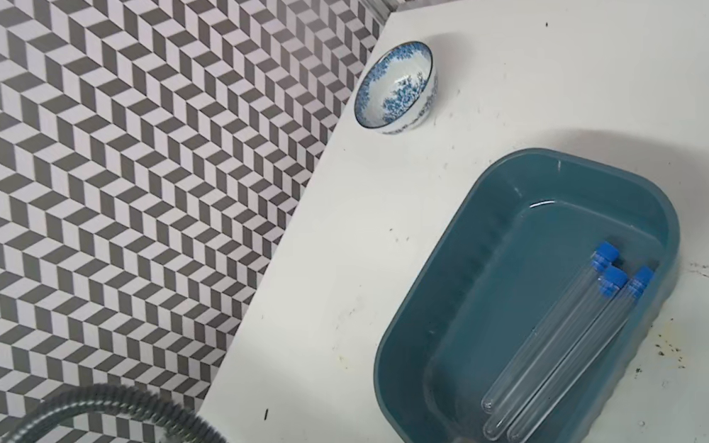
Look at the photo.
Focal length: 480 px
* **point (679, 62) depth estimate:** 43.4 cm
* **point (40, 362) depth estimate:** 54.7 cm
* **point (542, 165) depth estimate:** 40.7 cm
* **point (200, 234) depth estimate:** 65.2 cm
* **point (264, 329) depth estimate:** 61.5 cm
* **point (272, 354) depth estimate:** 58.7 cm
